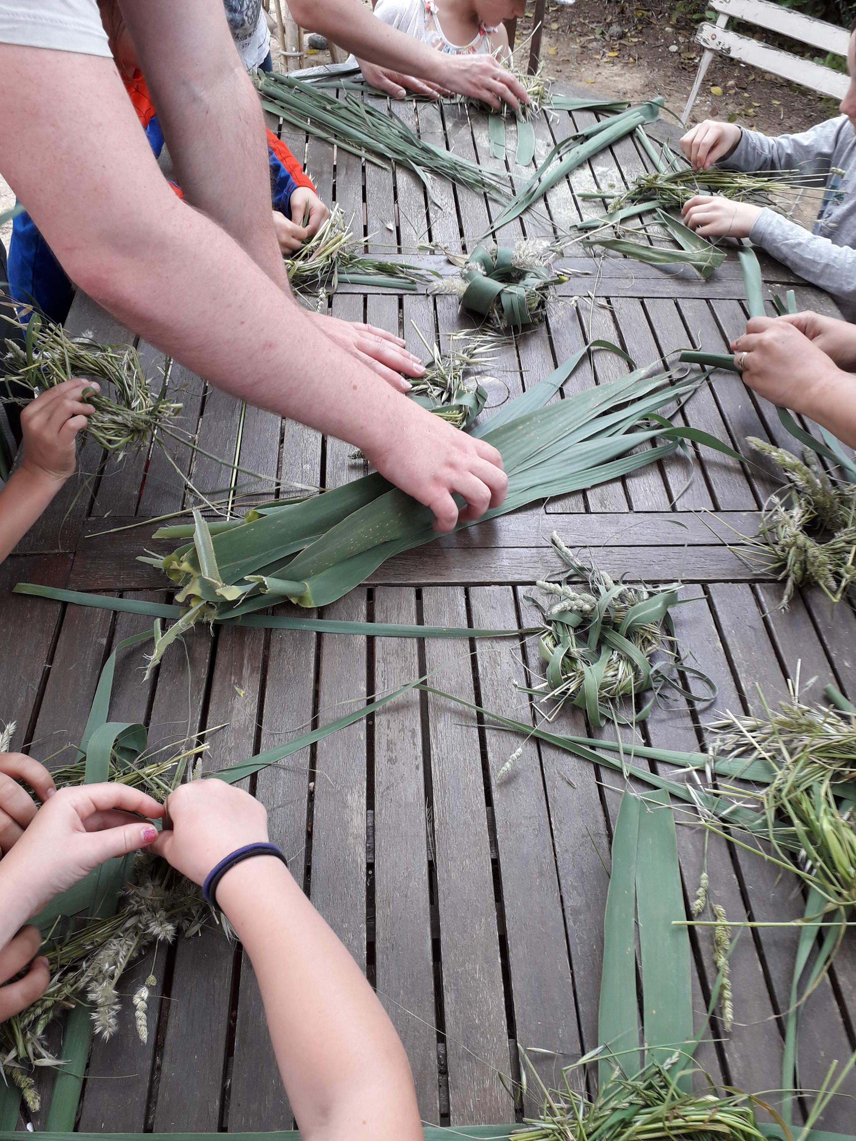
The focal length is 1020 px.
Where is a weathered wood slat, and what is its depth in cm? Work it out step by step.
Position in the image: (479, 568)
Endpoints: (69, 580), (759, 574)
Size in the image = sqrt((759 - 69)^2 + (580 - 574)^2) = 690 px
True size: about 76.5 cm
Distance from the camera = focal length * true size / size in the image = 1020 * 76.5 / 690 = 113.1 cm
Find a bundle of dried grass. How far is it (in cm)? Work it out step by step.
Position in the image: (345, 261)
Endpoints: (287, 258), (428, 275)
Size in the image = sqrt((428 - 287)^2 + (275 - 258)^2) = 142 px
True size: about 20.0 cm
Distance from the camera = focal length * true size / size in the image = 1020 * 20.0 / 142 = 143.7 cm
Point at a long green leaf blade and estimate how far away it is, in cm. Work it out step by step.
Position in the image: (620, 951)
Endpoints: (602, 1092), (627, 793)
Size in the image = sqrt((627 - 602)^2 + (1092 - 793)^2) = 300 px
True size: about 26.2 cm
Distance from the camera = focal length * true size / size in the image = 1020 * 26.2 / 300 = 89.1 cm
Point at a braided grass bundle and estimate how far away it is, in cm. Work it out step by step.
Position in the image: (717, 185)
Endpoints: (610, 203), (820, 187)
Size in the image = sqrt((820 - 610)^2 + (203 - 187)^2) = 211 px
True size: about 32.7 cm
Distance from the camera = focal length * true size / size in the image = 1020 * 32.7 / 211 = 158.1 cm
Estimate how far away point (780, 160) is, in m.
1.63
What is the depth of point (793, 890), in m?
0.93
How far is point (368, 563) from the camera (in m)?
1.11
